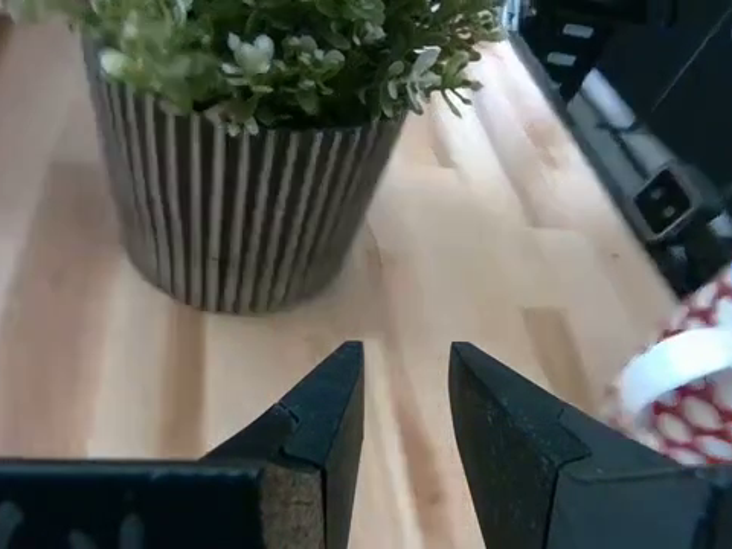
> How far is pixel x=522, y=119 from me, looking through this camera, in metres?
0.453 m
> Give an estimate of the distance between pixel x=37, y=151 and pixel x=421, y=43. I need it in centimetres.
23.5 cm
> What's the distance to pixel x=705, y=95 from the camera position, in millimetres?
2169 mm
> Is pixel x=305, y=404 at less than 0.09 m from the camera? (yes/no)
yes
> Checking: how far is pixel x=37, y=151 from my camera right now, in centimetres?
28.0 cm
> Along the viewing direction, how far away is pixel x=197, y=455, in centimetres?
20.3 cm
